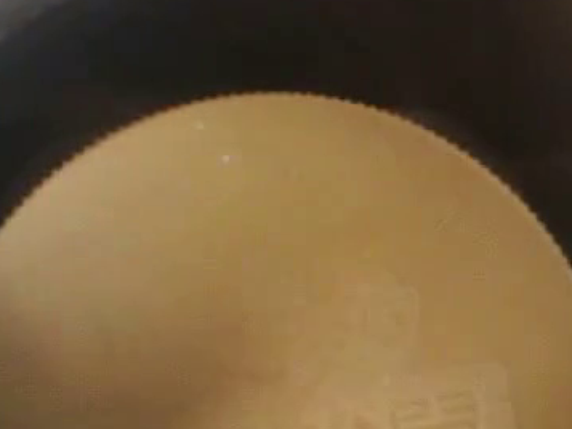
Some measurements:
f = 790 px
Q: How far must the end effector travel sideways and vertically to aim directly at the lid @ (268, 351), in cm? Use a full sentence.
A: To point right at the lid @ (268, 351), I need to shift 0.1cm to the left and 1.4cm up.
